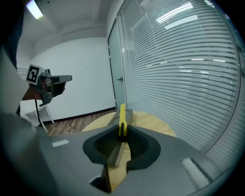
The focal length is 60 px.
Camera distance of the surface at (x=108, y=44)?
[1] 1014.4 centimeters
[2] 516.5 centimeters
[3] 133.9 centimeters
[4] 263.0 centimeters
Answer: [3] 133.9 centimeters
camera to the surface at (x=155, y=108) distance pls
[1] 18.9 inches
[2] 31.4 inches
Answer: [1] 18.9 inches
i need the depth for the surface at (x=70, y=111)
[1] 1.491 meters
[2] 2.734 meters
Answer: [1] 1.491 meters
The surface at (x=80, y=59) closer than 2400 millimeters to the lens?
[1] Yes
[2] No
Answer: [1] Yes
